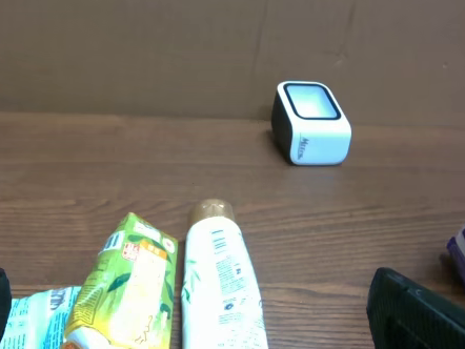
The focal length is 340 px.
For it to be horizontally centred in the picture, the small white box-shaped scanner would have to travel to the left.
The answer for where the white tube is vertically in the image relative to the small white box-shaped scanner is down.
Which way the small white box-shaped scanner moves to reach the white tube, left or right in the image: left.
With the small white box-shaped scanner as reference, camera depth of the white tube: closer.
